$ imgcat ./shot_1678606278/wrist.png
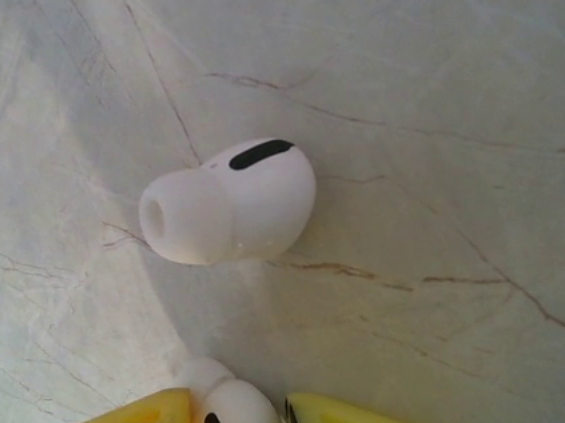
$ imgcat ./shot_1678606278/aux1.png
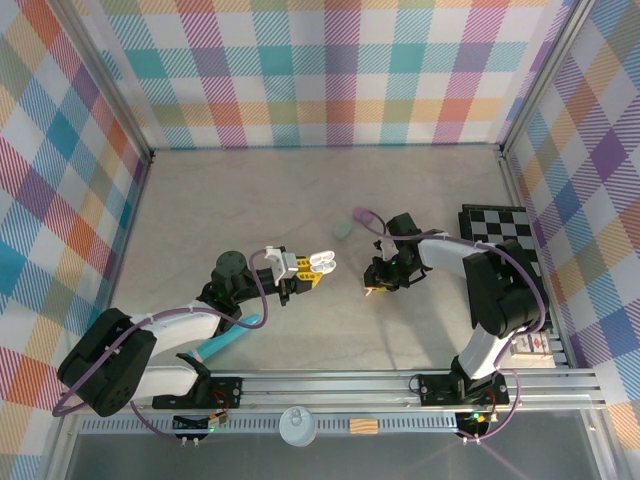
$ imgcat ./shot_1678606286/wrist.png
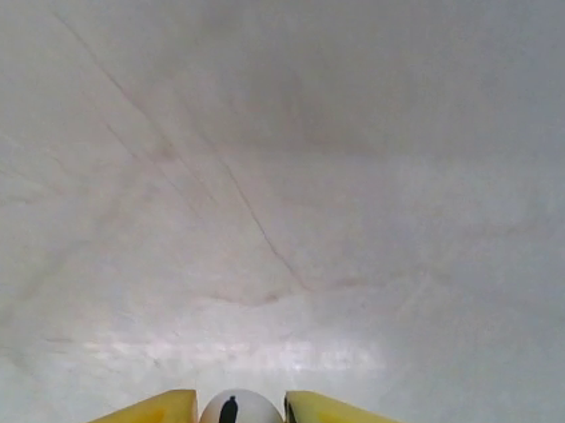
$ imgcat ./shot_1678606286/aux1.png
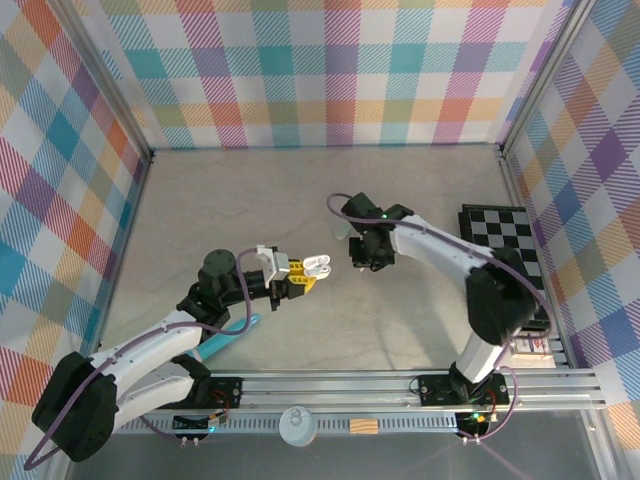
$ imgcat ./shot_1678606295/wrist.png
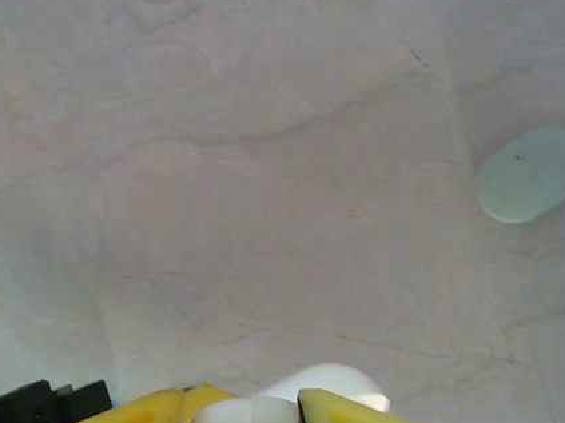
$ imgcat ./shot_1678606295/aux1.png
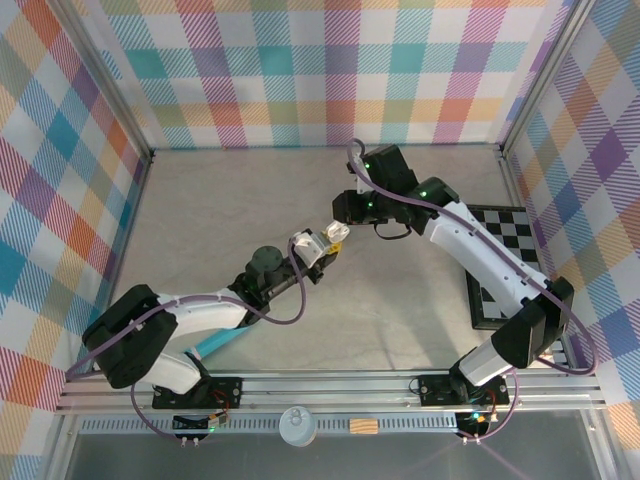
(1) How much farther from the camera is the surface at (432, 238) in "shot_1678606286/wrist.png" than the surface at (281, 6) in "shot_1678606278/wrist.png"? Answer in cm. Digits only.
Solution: 9.1
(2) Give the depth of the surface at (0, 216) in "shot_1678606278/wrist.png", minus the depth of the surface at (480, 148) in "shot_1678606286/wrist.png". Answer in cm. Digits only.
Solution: -3.7
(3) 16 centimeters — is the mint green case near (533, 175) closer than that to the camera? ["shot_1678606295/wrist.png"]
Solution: No
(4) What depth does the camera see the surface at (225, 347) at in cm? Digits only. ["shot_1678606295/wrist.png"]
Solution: 37.9
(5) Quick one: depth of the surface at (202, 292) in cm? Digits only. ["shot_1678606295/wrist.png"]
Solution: 39.4
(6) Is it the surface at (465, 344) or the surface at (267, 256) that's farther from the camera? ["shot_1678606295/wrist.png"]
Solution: surface at (267, 256)
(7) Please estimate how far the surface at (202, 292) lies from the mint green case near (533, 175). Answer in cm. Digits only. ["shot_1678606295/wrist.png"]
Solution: 23.3
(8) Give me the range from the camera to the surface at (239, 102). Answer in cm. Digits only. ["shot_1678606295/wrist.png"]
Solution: 41.0
